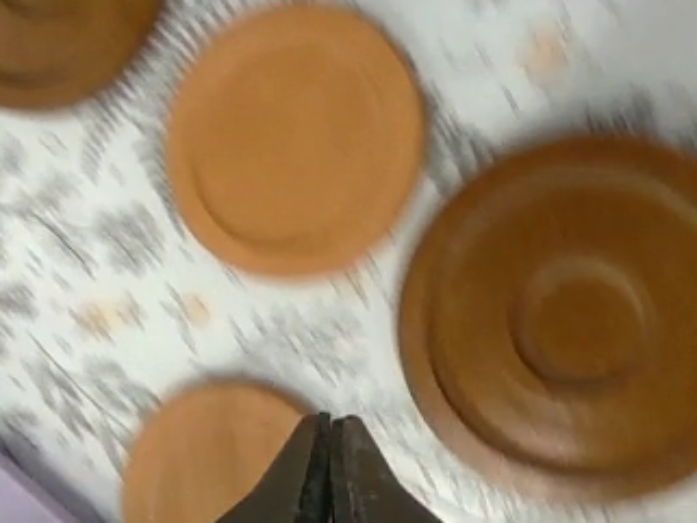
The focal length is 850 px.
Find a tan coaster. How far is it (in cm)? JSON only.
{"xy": [296, 122], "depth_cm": 27.2}
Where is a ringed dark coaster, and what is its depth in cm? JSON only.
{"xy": [596, 298], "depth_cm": 24.3}
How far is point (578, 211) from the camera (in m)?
0.24
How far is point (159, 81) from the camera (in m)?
0.29
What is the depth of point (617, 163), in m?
0.24
